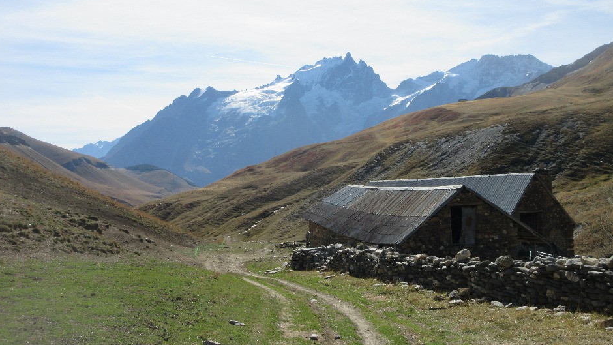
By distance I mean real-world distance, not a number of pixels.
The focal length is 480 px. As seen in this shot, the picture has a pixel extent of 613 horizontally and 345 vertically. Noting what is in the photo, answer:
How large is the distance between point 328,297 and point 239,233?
2341 inches

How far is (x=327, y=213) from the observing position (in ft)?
134

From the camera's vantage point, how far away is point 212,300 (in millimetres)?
18038

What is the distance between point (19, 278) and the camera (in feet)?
54.5

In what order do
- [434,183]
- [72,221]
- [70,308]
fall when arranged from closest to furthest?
[70,308], [72,221], [434,183]

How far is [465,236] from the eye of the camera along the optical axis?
2785 centimetres

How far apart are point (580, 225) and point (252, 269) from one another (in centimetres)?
2836

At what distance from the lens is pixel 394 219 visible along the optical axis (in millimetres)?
28999

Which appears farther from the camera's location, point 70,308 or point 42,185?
point 42,185

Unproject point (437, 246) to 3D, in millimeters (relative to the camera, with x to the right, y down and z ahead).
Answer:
(7296, 4151, 26624)

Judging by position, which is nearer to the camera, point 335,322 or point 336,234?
point 335,322

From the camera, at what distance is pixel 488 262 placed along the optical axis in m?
17.8

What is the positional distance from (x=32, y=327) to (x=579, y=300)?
1487 cm

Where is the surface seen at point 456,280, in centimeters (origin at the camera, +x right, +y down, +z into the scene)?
(599, 432, 1900)

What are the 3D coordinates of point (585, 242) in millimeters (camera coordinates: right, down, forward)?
(22249, 5561, 37998)

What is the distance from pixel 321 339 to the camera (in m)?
14.0

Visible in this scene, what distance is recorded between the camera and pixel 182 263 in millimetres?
33553

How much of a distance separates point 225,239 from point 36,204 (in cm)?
4113

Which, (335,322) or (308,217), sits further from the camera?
(308,217)

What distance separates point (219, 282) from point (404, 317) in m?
10.4

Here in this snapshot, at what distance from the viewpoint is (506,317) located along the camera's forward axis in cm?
1475

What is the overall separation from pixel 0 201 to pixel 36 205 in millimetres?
3717

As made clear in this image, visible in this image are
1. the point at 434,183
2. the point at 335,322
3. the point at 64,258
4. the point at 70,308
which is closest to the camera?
the point at 70,308
